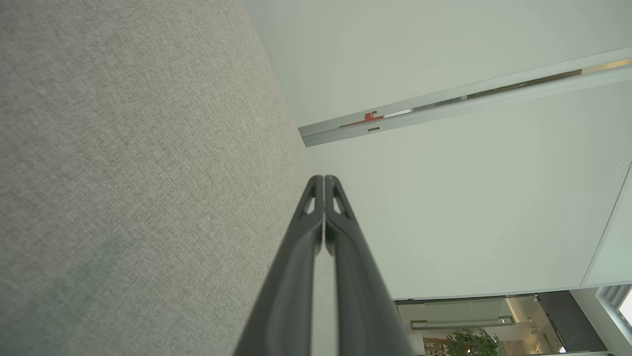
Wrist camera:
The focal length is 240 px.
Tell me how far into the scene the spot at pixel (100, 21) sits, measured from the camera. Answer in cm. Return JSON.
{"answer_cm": 14.2}
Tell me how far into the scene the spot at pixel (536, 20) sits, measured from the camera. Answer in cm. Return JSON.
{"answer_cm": 53.1}
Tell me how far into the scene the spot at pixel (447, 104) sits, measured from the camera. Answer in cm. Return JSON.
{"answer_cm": 66.5}
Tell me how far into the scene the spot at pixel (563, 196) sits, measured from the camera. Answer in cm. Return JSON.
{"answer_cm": 75.5}
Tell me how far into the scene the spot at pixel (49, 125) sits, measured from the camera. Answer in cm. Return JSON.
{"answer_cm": 11.3}
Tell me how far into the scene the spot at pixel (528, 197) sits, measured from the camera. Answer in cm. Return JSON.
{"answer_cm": 77.8}
